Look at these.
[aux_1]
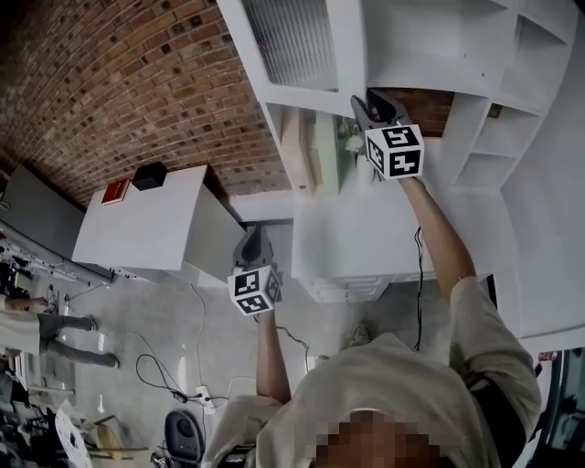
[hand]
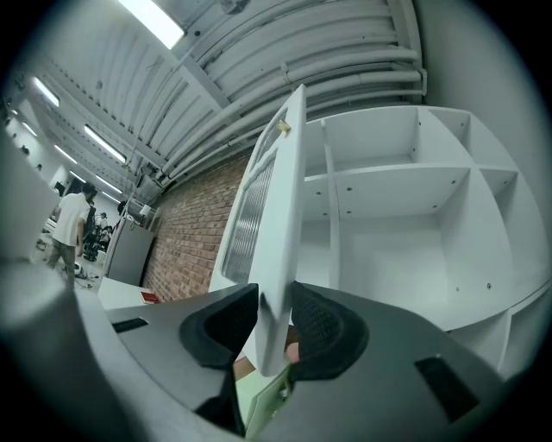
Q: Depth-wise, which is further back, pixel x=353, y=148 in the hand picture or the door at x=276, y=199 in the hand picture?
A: pixel x=353, y=148 in the hand picture
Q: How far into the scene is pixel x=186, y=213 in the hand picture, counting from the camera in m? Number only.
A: 1.33
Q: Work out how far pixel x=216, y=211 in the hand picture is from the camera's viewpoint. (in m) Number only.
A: 1.03
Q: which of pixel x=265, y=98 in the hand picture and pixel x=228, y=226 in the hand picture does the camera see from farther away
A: pixel x=265, y=98 in the hand picture
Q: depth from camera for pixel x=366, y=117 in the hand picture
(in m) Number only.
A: 0.36
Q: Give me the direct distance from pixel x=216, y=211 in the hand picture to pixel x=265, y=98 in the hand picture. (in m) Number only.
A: 1.26
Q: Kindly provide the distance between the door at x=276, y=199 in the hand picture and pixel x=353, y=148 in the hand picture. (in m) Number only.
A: 0.57
